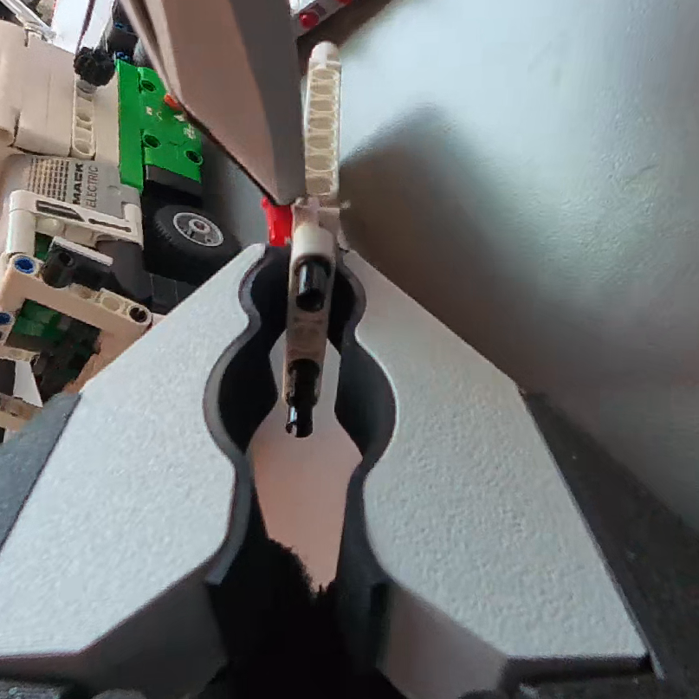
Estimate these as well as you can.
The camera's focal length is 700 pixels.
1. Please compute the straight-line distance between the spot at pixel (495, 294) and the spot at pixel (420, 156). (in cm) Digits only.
4.6
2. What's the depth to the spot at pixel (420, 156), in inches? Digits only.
6.6
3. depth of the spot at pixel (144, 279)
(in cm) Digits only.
20.1
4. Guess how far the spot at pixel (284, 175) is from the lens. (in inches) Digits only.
4.5
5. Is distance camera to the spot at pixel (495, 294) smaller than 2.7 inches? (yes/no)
no
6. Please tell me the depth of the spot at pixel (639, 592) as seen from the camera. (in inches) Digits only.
2.9
